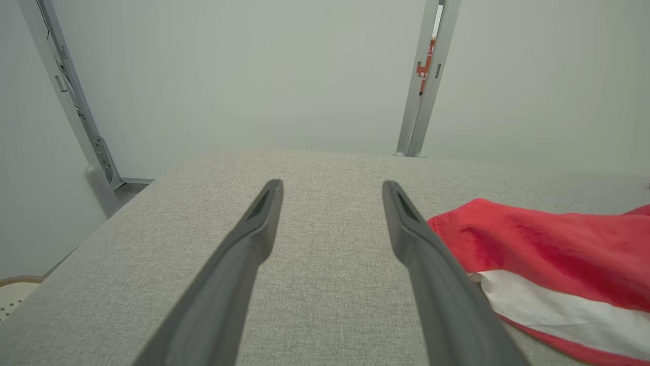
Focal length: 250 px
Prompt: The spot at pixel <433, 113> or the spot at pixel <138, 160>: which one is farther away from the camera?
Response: The spot at pixel <138, 160>

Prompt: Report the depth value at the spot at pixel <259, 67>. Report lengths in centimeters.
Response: Approx. 66.7 cm

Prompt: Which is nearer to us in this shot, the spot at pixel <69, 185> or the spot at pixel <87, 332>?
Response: The spot at pixel <87, 332>

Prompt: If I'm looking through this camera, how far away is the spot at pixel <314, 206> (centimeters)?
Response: Approx. 31.1 cm

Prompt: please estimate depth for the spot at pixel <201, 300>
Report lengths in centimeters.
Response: Approx. 5.7 cm

